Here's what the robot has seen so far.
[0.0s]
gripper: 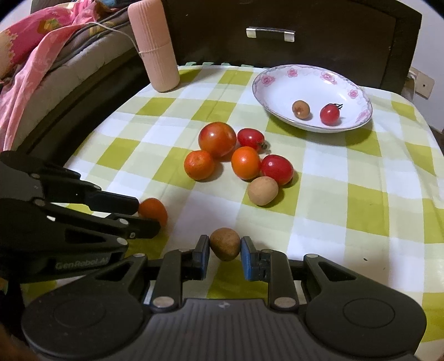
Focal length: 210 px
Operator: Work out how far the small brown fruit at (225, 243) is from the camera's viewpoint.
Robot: about 5.4 inches
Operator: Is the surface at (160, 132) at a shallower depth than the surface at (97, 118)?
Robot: yes
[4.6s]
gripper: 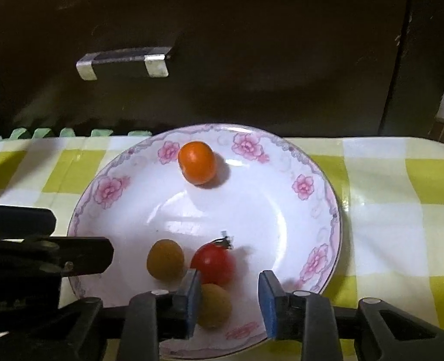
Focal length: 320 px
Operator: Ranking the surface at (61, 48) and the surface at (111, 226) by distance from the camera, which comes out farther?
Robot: the surface at (61, 48)
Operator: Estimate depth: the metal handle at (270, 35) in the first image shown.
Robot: about 11.3 inches
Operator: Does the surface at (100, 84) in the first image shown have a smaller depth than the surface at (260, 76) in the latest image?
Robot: no
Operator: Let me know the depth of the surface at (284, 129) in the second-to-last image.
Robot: about 10.4 inches
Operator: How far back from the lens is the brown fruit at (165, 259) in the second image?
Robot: about 7.6 inches
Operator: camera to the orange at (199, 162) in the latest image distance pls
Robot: about 9.2 inches
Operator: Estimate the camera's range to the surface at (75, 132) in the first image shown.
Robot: about 11.7 inches
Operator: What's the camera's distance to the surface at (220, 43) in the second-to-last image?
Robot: about 13.9 inches
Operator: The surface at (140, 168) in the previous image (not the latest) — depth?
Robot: about 9.8 inches
